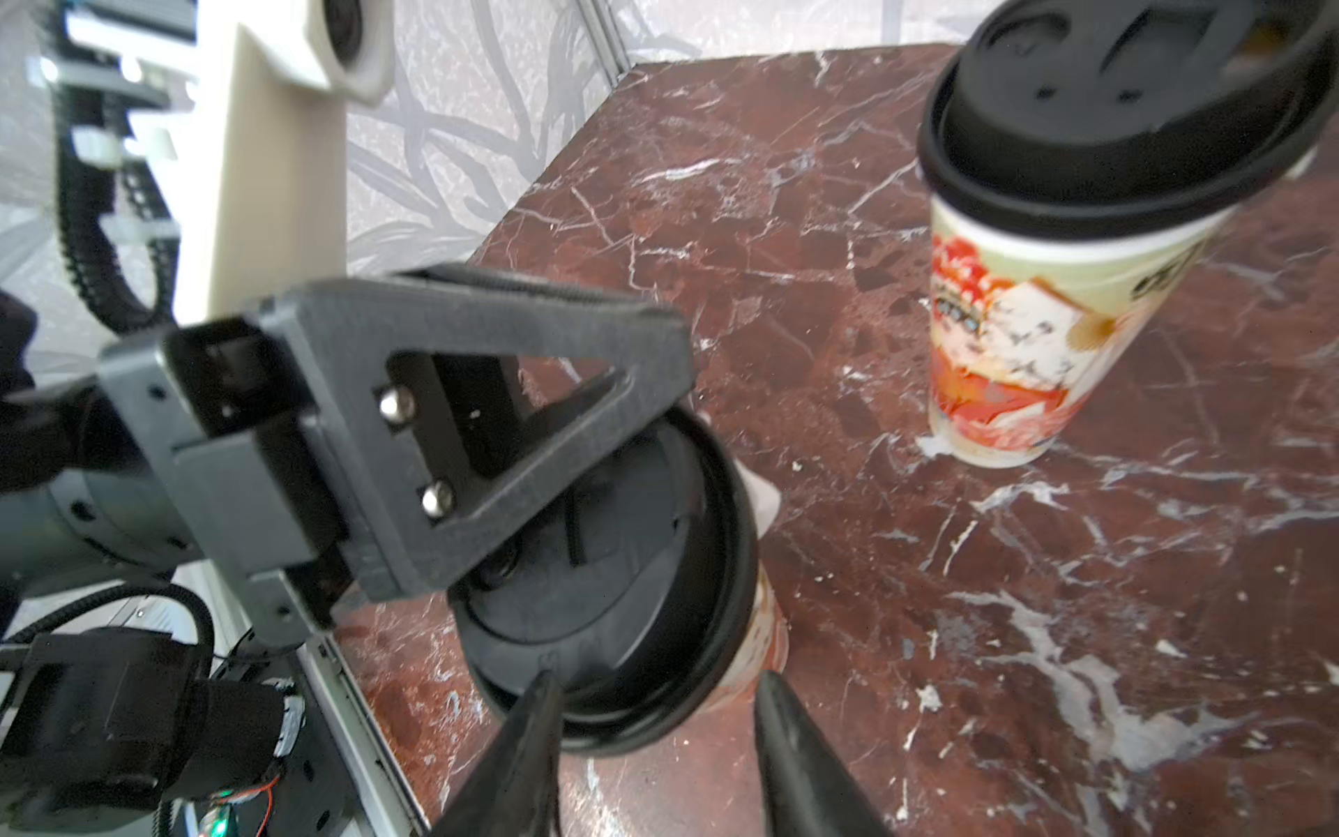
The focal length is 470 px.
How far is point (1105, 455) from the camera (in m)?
0.238
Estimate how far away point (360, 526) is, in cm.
10.1
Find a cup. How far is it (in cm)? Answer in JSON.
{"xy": [1099, 141], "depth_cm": 11.2}
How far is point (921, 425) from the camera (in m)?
0.280
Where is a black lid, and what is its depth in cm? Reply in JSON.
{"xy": [611, 600], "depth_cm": 10.4}
